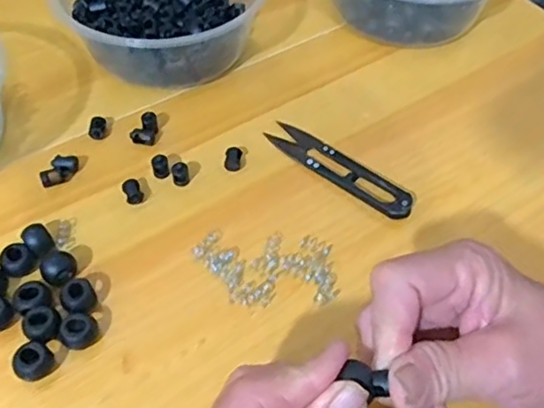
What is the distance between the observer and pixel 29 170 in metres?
0.352

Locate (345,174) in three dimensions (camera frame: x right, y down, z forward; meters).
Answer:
(0.044, -0.017, 0.351)

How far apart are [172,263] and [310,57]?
189 mm

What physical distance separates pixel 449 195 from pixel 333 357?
171mm

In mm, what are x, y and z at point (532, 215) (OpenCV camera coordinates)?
(150, 7, 339)

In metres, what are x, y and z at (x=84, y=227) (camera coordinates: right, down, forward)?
(-0.103, 0.013, 0.327)

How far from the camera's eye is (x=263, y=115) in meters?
0.383

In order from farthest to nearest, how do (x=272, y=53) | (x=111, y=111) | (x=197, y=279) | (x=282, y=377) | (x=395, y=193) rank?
(x=272, y=53) > (x=111, y=111) > (x=395, y=193) > (x=197, y=279) > (x=282, y=377)

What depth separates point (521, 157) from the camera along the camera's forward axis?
14.39 inches

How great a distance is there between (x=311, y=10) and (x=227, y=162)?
0.551 feet

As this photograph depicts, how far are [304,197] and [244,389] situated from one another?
16.1cm

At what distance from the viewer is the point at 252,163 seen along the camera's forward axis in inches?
14.08

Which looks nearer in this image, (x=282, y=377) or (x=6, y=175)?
(x=282, y=377)

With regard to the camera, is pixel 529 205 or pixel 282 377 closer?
pixel 282 377

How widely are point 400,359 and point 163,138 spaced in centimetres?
21.5

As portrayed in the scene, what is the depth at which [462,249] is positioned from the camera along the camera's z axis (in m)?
0.227

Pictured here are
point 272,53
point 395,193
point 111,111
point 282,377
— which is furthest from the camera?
point 272,53

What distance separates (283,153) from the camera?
36.2 cm

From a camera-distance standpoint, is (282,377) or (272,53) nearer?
(282,377)

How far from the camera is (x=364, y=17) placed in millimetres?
414

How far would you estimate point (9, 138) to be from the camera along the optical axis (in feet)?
1.209

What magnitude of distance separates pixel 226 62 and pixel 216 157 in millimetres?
69

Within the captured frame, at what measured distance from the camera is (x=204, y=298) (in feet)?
1.001
